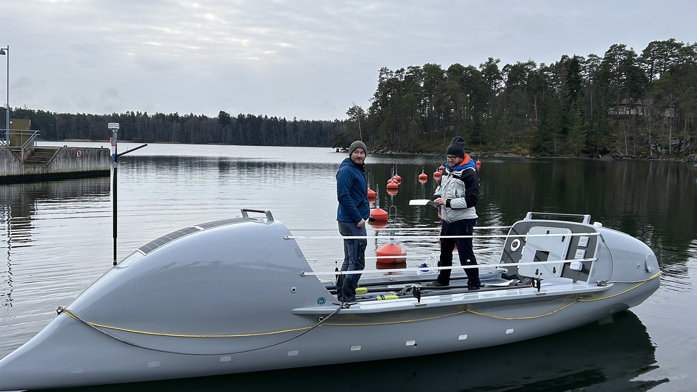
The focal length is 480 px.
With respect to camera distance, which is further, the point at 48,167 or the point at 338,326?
the point at 48,167

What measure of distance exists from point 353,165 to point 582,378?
4146mm

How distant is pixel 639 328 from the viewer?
27.0 feet

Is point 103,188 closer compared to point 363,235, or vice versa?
point 363,235

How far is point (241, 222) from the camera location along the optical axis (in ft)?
19.3

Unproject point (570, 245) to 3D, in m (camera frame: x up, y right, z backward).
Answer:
(-0.81, 3.66, -7.93)

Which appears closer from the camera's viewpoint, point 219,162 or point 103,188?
point 103,188

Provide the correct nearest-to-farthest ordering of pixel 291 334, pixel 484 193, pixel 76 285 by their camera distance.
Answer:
pixel 291 334 < pixel 76 285 < pixel 484 193

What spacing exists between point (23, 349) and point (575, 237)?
776 cm

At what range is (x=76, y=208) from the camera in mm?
20201

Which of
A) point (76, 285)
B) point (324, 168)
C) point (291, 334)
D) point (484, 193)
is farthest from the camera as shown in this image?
point (324, 168)

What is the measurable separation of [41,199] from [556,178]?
37.2 meters

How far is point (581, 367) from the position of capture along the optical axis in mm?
6759

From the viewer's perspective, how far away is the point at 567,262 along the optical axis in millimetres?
7595

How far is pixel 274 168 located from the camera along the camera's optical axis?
5444cm

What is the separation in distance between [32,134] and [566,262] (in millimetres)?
35071

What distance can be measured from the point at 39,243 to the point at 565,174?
4519 centimetres

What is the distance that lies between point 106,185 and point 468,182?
30.2 metres

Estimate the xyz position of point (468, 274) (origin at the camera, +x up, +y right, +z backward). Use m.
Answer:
(-1.19, 1.82, -7.34)

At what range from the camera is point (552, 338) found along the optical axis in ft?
25.1

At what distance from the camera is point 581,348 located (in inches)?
291

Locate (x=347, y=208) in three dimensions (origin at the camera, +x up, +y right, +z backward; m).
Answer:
(-0.17, -0.01, -6.38)

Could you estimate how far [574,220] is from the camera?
20.1 meters
